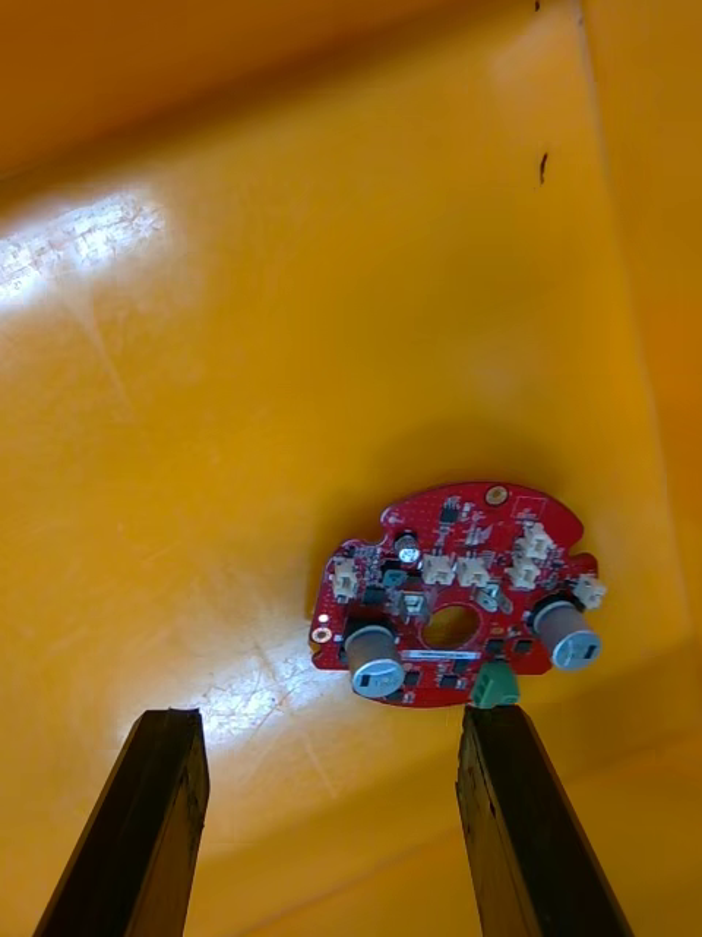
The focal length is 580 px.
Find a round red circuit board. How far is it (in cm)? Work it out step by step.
Pixel: (455, 593)
Opposite edges: (316, 595), (604, 595)
Apparent span = 604 - 316 = 288 px
Actual span ≈ 9.1 cm
Depth = focal length * actual span / apparent span = 580 * 9.1 / 288 = 18.3 cm
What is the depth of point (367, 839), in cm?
22.0
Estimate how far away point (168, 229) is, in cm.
14.6
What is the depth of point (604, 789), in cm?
22.1
